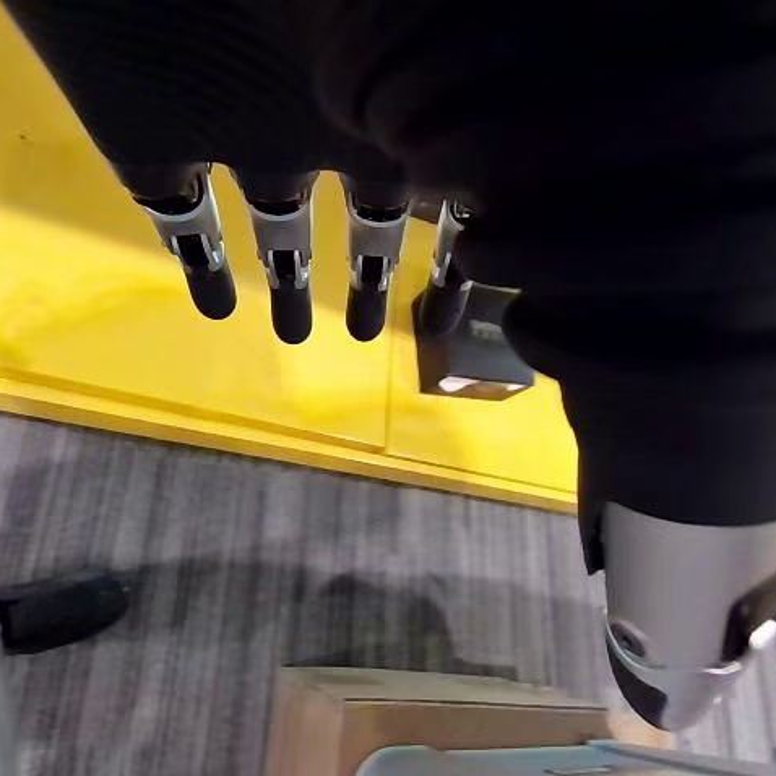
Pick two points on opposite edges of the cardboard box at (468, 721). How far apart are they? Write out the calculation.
Real size ~ 33.7 cm
Edges: (271, 721), (606, 721)
Size in pixels = 606 - 271 = 335 px
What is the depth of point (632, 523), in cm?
9.4
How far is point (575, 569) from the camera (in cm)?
74.1
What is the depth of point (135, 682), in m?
0.481
